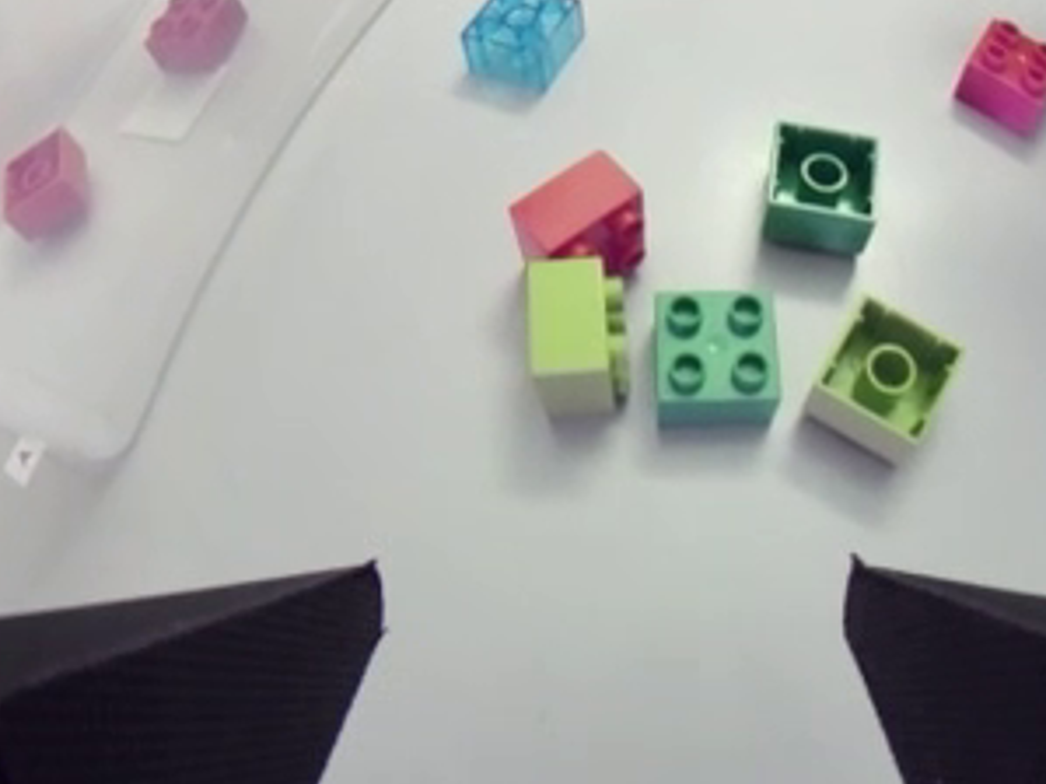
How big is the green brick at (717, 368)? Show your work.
Real size ~ 3.4 cm
Endpoints: (717, 292), (717, 421)
Size in the image = 421 - 292 = 129 px
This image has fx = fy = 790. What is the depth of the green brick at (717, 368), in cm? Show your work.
Distance from the camera = focal length * real size / size in the image = 790 * 3.4 / 129 = 20.8 cm
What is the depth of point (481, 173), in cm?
25.0
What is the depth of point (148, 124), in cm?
18.7
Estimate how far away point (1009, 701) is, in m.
0.067
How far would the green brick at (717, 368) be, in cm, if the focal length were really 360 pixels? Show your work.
Distance from the camera = focal length * real size / size in the image = 360 * 3.4 / 129 = 9.5 cm
